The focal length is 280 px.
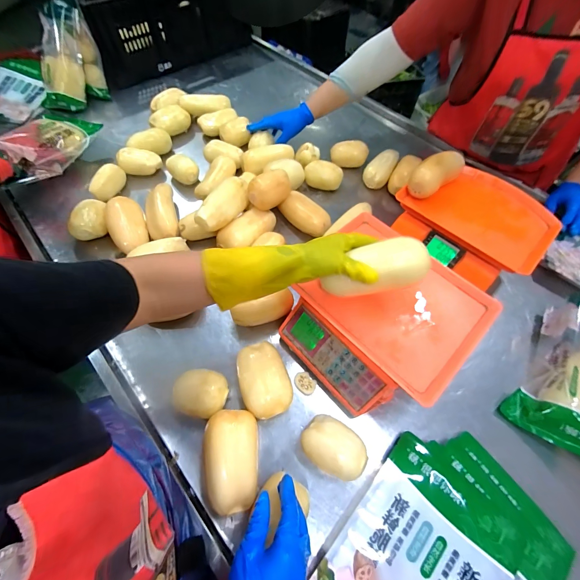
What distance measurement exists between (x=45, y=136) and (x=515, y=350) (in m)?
1.146

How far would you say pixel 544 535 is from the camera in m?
0.401

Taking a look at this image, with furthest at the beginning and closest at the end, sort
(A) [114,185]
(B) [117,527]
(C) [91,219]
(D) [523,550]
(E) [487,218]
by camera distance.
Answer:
1. (A) [114,185]
2. (C) [91,219]
3. (E) [487,218]
4. (D) [523,550]
5. (B) [117,527]

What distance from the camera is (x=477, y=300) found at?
481mm

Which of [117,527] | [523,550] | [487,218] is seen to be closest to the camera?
[117,527]

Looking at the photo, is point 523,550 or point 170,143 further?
point 170,143

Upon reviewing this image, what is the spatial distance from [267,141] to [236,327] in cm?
52.6

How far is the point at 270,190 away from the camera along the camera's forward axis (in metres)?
0.595

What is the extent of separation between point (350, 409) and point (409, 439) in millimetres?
104

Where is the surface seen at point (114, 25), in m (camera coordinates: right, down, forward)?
(-0.518, -0.783, 0.842)

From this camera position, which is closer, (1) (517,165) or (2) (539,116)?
(2) (539,116)

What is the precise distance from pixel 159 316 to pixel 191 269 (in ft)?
0.232

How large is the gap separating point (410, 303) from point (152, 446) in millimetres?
435

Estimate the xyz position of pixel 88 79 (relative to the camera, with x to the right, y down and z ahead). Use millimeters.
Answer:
(-628, -655, 886)

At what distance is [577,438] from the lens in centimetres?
43.4

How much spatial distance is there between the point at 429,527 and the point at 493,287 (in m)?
0.485

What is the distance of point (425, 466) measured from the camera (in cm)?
43.9

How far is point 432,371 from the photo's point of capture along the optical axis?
0.423 meters

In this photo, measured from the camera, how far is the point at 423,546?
0.393 metres

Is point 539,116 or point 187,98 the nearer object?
point 539,116

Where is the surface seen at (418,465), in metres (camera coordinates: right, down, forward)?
(0.199, 0.272, 0.439)

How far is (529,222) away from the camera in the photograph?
0.559 metres

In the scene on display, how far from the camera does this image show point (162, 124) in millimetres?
808
